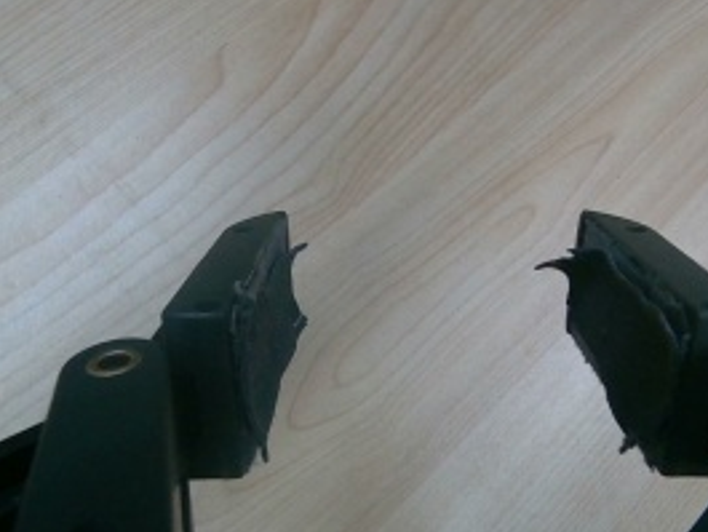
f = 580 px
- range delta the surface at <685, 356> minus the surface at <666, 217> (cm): -15.8
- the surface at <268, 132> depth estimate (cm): 23.0
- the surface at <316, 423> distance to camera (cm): 20.8
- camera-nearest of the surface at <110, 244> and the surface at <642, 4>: surface at <110, 244>
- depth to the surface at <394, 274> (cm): 22.1
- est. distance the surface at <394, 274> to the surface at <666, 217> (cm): 11.7
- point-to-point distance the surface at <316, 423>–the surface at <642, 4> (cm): 23.0
